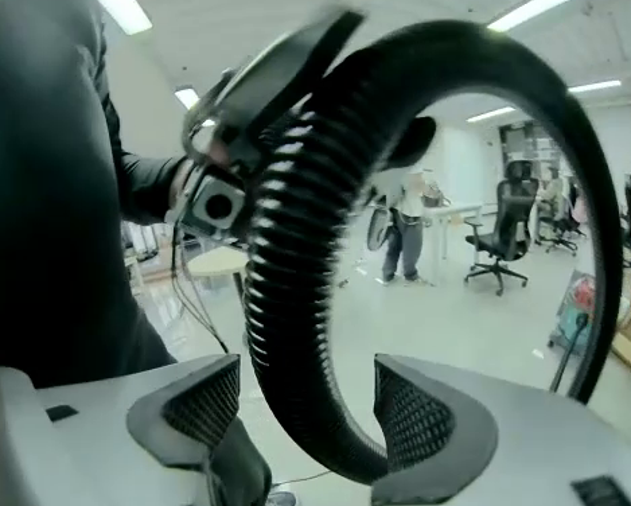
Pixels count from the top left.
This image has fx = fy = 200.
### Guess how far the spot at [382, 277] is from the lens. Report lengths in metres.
2.415 m

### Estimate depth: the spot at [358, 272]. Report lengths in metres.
2.692 m

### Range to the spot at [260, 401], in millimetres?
995 mm

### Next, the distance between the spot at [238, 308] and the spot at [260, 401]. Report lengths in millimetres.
1356 mm

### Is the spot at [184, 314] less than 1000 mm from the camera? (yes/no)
No

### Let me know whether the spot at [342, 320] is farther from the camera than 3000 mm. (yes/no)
No

